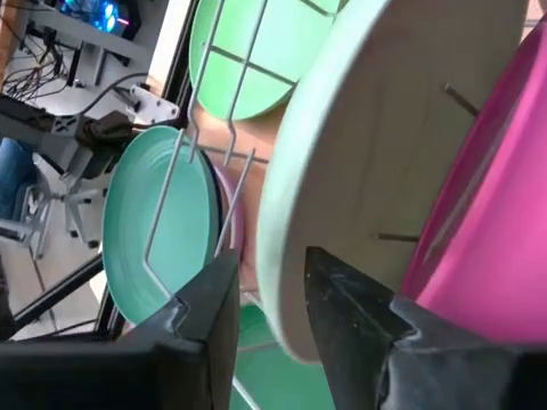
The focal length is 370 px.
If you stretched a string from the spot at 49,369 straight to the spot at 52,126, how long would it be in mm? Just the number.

531

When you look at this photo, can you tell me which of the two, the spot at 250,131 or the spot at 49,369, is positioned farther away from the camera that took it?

spot at 250,131

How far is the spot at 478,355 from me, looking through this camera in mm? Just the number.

44

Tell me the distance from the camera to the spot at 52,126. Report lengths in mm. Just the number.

468

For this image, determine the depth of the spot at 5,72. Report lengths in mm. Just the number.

1501

